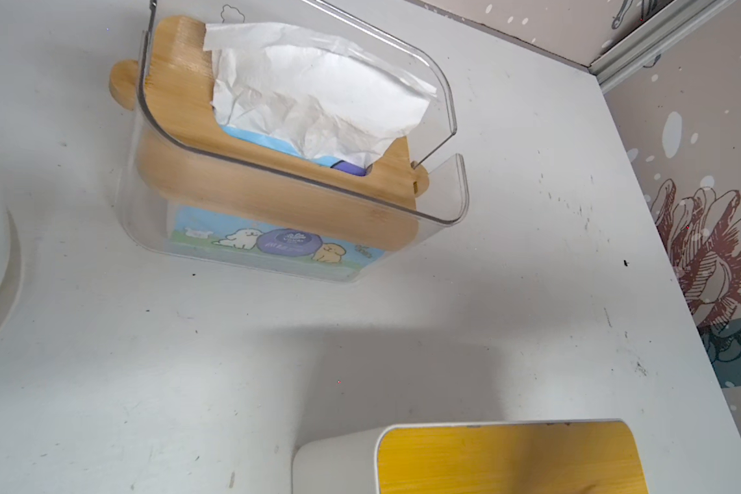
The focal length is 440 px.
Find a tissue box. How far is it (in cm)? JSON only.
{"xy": [223, 200], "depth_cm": 21.7}
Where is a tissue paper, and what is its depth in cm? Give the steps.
Position in the image: (309, 97)
Edges: (212, 62), (414, 128)
Span in pixels = sqrt((414 - 212)^2 + (128 - 62)^2) = 213 px
Physical span ≈ 11.7 cm
Depth = focal length * physical span / span in pixels = 440 * 11.7 / 213 = 24.2 cm
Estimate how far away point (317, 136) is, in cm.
25.2
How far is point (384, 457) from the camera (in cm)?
19.0
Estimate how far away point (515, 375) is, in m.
0.393
